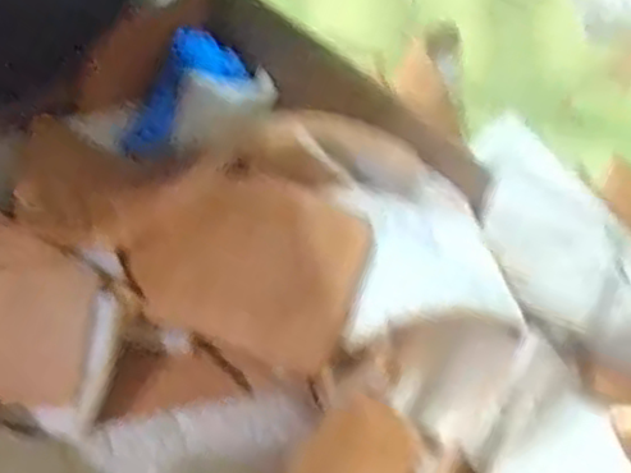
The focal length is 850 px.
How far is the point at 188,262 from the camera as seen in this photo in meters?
0.63

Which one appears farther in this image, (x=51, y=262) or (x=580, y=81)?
(x=580, y=81)

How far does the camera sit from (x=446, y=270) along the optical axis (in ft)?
2.12

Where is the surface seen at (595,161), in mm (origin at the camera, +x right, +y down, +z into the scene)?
(314, -84, 986)

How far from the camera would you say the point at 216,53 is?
745mm

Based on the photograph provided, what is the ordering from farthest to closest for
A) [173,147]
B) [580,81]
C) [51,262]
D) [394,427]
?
[580,81] > [173,147] > [51,262] > [394,427]

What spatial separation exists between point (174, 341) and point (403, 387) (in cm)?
17.4

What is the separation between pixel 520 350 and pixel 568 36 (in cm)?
65.9

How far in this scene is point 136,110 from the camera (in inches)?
28.80

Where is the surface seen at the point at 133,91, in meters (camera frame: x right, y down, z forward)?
(-0.160, -0.128, 0.744)

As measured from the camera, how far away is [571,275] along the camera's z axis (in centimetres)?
63.7

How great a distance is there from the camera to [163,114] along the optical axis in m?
0.74

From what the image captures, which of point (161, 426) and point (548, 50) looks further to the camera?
point (548, 50)

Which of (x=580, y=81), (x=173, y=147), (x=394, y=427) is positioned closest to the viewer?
(x=394, y=427)

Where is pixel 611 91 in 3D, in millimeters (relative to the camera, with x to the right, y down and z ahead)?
(355, -175, 1061)

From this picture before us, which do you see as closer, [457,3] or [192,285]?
[192,285]

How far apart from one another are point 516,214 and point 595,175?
322 mm

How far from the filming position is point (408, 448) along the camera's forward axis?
23.09 inches

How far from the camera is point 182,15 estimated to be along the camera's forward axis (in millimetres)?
736

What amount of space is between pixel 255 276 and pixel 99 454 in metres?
0.16

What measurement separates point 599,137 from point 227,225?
1.846ft

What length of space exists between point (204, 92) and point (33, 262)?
20.8 centimetres

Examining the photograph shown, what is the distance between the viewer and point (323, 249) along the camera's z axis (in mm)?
591
